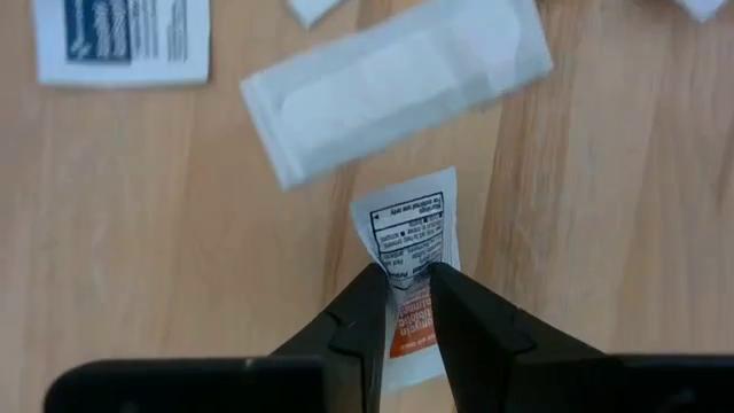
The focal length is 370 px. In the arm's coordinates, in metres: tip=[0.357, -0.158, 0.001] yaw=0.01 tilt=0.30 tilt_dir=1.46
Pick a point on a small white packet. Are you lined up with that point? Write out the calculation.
Small white packet: pixel (407, 246)
Where the gripper would land: (404, 275)
Offset right in the image ≈ 0.001 m
Offset up in the image ≈ 0.009 m
Image right, in the arm's axes = (cos(yaw), sin(yaw)) = (cos(0.01), sin(0.01)) = (1.000, 0.010)
Image up, in the arm's axes = (-sin(yaw), cos(yaw)) = (-0.010, 1.000)
Move = offset right × image right + offset up × image up = 0.001 × (1.000, 0.010) + 0.009 × (-0.010, 1.000) = (0.001, 0.009) m
Target = tip + move = (0.357, -0.158) + (0.001, 0.009) = (0.358, -0.149) m
Distance to move = √(0.001² + 0.009²) = 0.009 m
Lined up (within 0.02 m)? 0.009 < 0.02, so yes
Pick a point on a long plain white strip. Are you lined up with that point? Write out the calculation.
Long plain white strip: pixel (390, 85)
Where the gripper would land: (404, 275)
Offset right in the image ≈ -0.003 m
Offset up in the image ≈ 0.056 m
Image right, in the arm's axes = (cos(yaw), sin(yaw)) = (cos(0.01), sin(0.01)) = (1.000, 0.010)
Image up, in the arm's axes = (-sin(yaw), cos(yaw)) = (-0.010, 1.000)
Move = offset right × image right + offset up × image up = -0.003 × (1.000, 0.010) + 0.056 × (-0.010, 1.000) = (-0.004, 0.056) m
Target = tip + move = (0.357, -0.158) + (-0.004, 0.056) = (0.353, -0.102) m
Distance to move = √((-0.004)² + 0.056²) = 0.056 m
Lined up (within 0.02 m)? 0.056 ≥ 0.02, so no
